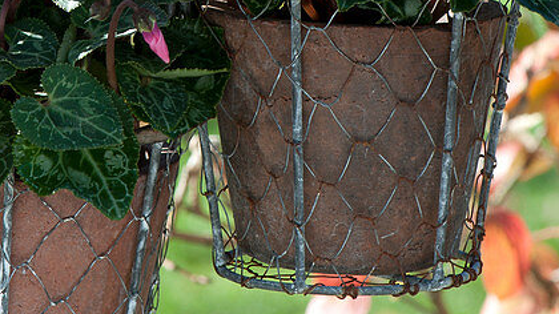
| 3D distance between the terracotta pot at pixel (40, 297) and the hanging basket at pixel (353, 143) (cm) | 14.2 |
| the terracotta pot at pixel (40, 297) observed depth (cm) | 79.7 |
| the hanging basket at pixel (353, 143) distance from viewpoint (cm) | 78.8 |
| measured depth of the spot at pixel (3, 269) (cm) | 78.9 |
